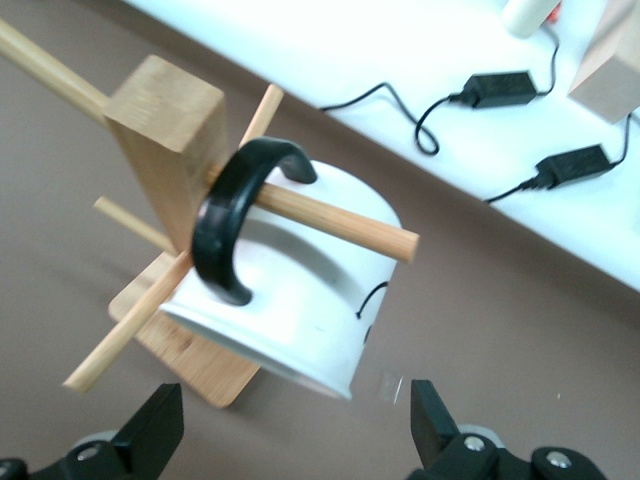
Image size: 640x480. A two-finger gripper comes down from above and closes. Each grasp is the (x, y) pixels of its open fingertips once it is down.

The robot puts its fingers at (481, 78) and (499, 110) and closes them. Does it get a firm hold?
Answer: Yes

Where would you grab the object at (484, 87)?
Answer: [[489, 71], [499, 117]]

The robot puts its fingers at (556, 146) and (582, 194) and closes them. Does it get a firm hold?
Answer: Yes

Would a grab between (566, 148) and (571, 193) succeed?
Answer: Yes

